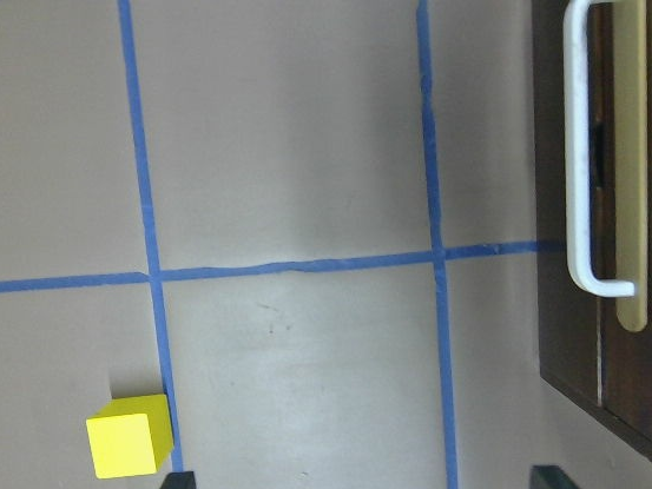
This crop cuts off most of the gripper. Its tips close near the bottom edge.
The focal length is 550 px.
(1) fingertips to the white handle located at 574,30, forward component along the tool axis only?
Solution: ~15.0 cm
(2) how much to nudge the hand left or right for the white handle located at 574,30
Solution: right by 12.3 cm
